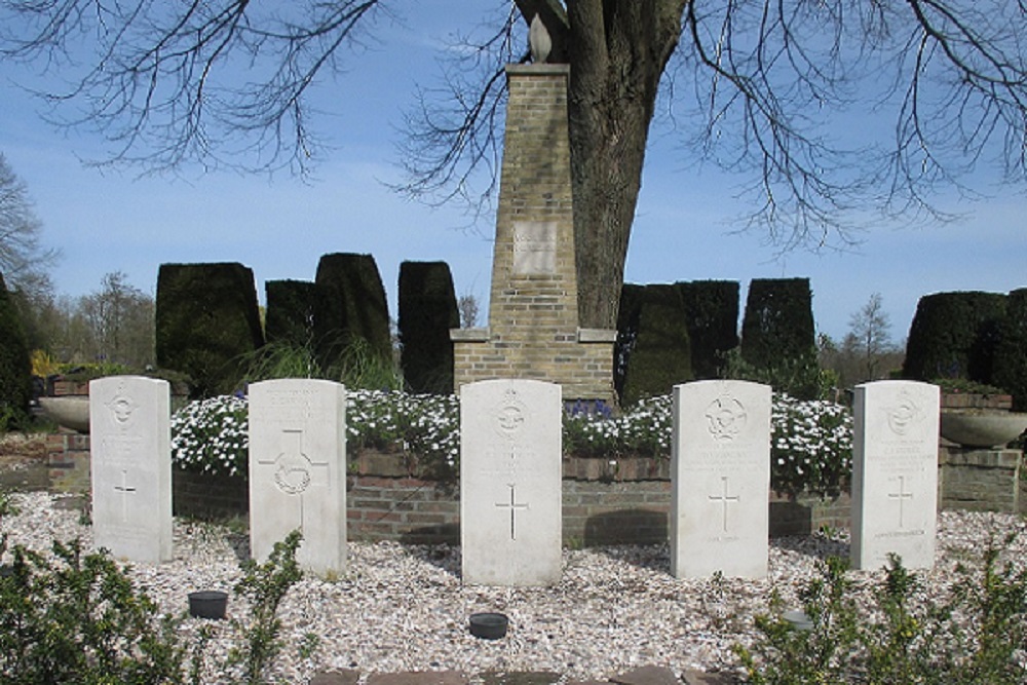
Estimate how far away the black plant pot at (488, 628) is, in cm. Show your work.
Endpoints: (468, 626), (508, 626)
Physical size: about 18.5 cm
Size in pixels = 508 - 468 = 40 px
Focal length: about 750 px
Depth = focal length * physical size / size in pixels = 750 * 18.5 / 40 = 346.9 cm
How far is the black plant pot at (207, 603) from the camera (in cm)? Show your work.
Endpoints: (188, 603), (227, 603)
Physical size: about 19.4 cm
Size in pixels = 227 - 188 = 39 px
Depth = focal length * physical size / size in pixels = 750 * 19.4 / 39 = 373.1 cm
